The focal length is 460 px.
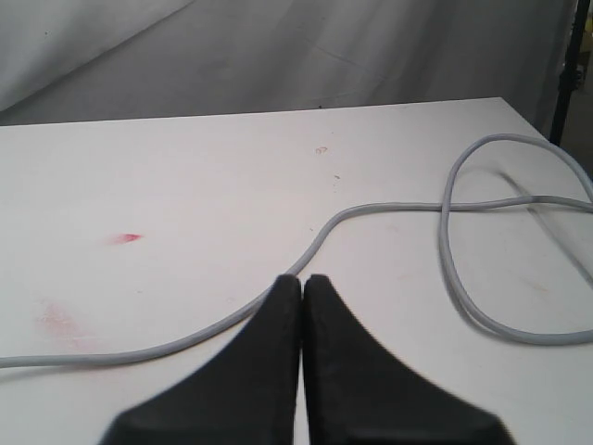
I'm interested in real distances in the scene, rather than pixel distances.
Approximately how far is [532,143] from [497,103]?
6.82 inches

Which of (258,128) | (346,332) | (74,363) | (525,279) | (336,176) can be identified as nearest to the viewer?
(346,332)

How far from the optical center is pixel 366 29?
85.6 cm

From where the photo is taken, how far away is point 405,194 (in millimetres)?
482

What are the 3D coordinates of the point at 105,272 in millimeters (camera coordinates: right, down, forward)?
(-165, 60, 399)

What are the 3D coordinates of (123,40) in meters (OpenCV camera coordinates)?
(-0.325, -0.307, 0.872)

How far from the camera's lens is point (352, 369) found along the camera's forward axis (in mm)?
72

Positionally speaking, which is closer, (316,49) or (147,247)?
(147,247)

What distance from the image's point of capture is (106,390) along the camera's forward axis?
0.303 meters

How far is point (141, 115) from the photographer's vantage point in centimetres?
96.8

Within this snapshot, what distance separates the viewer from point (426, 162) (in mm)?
535

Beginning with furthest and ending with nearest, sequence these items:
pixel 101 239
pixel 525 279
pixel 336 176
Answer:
1. pixel 336 176
2. pixel 101 239
3. pixel 525 279

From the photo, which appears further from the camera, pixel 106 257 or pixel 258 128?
pixel 258 128

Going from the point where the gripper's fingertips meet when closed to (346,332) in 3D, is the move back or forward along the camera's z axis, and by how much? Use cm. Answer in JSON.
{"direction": "back", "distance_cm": 3.4}

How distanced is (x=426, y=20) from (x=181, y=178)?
578mm

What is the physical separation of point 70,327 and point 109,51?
68.8 cm

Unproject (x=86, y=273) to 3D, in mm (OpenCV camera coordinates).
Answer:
(-181, 62, 398)

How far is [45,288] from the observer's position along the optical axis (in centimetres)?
38.6

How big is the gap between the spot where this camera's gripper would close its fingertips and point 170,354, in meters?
0.236

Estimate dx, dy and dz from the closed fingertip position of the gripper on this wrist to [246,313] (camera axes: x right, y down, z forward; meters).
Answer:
(-0.039, 0.052, 0.231)

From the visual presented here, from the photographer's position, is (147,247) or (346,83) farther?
(346,83)

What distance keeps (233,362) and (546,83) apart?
1022mm

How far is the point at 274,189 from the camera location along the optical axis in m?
0.501

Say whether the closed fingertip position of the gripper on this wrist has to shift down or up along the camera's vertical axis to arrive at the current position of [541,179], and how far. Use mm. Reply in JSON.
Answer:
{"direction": "up", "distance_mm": 59}

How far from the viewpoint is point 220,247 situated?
42.1 cm

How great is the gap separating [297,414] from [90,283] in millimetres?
213

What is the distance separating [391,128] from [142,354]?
43.1 cm
